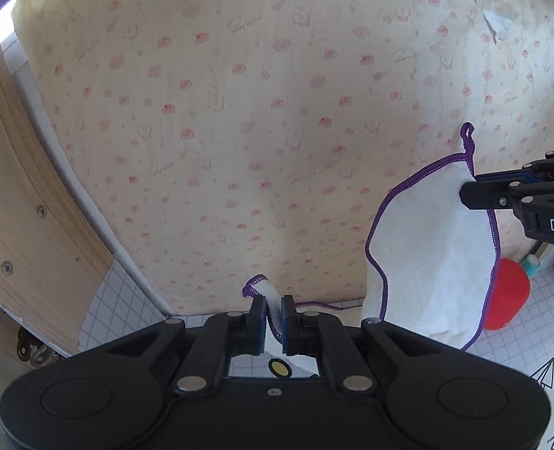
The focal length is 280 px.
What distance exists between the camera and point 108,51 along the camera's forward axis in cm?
14.4

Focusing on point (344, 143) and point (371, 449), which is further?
point (344, 143)

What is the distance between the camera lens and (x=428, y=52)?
15.2cm

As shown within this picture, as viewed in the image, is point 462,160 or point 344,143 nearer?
point 462,160

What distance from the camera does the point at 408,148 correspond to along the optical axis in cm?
20.4

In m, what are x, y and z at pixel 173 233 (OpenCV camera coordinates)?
(-0.103, 0.008, 0.265)

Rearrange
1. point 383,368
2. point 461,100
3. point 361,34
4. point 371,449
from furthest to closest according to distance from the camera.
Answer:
1. point 461,100
2. point 361,34
3. point 383,368
4. point 371,449

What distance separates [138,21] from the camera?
13.4 centimetres

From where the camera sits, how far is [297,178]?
0.732 feet

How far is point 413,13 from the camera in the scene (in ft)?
0.434

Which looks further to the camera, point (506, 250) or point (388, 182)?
point (506, 250)

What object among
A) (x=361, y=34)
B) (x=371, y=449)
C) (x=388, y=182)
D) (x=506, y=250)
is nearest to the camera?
(x=371, y=449)

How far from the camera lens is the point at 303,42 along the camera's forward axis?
0.156 metres

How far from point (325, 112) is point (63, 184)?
0.246 m

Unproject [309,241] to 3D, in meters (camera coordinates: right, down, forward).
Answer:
(0.033, 0.016, 0.287)

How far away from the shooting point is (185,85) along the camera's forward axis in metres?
0.170

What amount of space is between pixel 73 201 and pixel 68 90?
0.116m

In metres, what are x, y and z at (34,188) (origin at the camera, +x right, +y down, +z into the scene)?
(-0.209, -0.034, 0.174)

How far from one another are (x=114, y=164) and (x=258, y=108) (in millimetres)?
127

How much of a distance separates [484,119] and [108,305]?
41.1cm

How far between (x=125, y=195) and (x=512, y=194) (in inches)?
11.52

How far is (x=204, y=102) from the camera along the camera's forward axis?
0.179 m

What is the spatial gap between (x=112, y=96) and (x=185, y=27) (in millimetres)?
73
